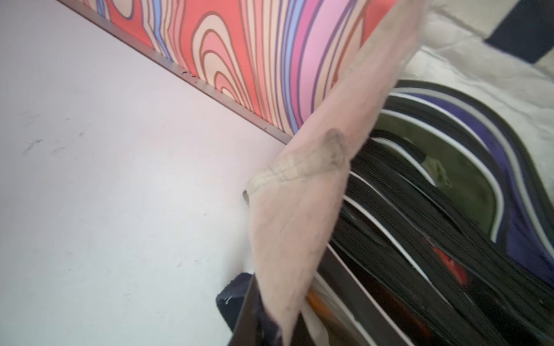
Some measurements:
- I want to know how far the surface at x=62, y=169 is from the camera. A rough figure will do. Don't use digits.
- Twenty-four centimetres
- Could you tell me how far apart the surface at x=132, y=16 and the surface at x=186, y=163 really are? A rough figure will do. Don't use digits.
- Twenty-seven centimetres
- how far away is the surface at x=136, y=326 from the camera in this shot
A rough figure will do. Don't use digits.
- Twenty centimetres
